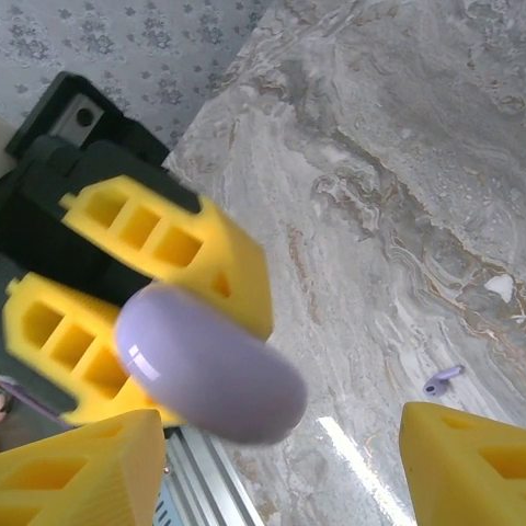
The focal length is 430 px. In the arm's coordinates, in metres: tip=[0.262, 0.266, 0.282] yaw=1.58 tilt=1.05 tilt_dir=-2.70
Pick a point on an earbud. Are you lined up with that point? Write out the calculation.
Earbud: at (436, 386)
Going straight down, the gripper lands at: (281, 425)
Gap right in the picture: about -0.042 m (measured parallel to the ground, though from here the point appears right of the landing spot)
Gap up in the picture: about 0.046 m
Picture right, in the arm's axes = (cos(yaw), sin(yaw)) = (cos(1.58), sin(1.58)) = (-0.009, 1.000)
Picture up, in the arm's axes = (-sin(yaw), cos(yaw)) = (-1.000, -0.009)
Move = gap right * picture right + gap up * picture up = -0.042 * (-0.009, 1.000) + 0.046 * (-1.000, -0.009) = (-0.046, -0.042) m
Target = tip + move = (0.262, 0.266) + (-0.046, -0.042) = (0.216, 0.224) m
Length of the move = sqrt((-0.046)^2 + (-0.042)^2) = 0.062 m
Lined up (within 0.02 m)? 0.062 >= 0.02, so no
